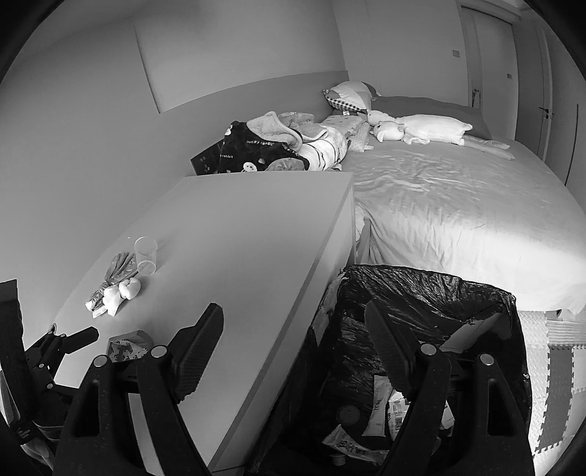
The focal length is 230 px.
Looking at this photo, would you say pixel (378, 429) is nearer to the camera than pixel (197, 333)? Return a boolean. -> false
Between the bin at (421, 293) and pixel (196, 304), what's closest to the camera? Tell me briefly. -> Looks like pixel (196, 304).
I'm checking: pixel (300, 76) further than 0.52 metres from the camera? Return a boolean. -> true
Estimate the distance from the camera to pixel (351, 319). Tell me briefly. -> 0.412 metres.
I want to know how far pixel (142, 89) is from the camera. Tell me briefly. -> 0.380 metres.
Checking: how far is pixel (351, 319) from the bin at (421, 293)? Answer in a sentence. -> My estimate is 0.150 metres.
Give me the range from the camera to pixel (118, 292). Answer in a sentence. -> That's 0.257 metres.
